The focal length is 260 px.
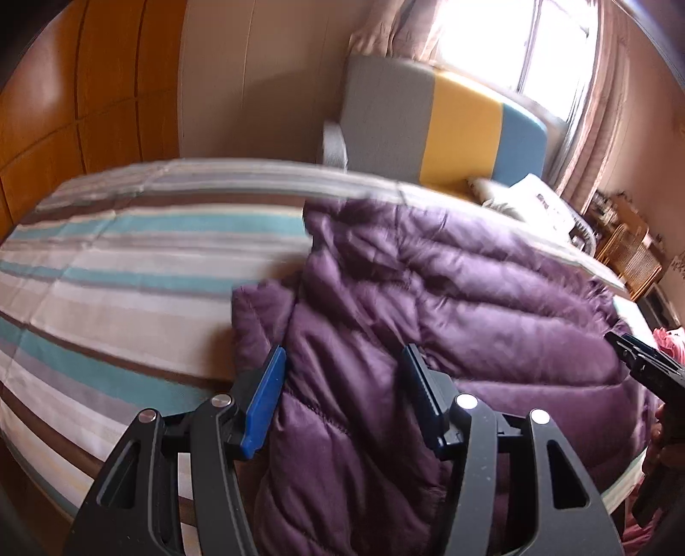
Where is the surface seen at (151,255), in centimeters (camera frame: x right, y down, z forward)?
(-19.5, -3.1, 22.0)

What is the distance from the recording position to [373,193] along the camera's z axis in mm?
370

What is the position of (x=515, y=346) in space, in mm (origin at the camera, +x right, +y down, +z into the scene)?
(107, 37, 132)

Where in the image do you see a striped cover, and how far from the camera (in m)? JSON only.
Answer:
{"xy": [128, 273], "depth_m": 0.199}

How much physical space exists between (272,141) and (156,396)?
128.4cm

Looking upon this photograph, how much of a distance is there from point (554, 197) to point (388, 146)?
0.741m

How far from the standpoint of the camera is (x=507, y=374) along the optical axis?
124 millimetres

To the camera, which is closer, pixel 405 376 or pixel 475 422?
pixel 475 422

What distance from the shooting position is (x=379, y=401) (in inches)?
4.32

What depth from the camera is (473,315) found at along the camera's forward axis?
0.146 m

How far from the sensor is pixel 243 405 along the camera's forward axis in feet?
0.245

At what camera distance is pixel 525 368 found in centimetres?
12.4

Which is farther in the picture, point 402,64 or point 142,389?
point 402,64

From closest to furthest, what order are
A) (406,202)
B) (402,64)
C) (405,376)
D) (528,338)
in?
(405,376) → (528,338) → (406,202) → (402,64)

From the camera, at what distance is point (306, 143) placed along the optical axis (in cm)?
114.2

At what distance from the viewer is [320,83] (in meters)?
0.960

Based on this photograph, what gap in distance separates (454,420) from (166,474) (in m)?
0.089

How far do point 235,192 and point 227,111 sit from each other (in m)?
1.084
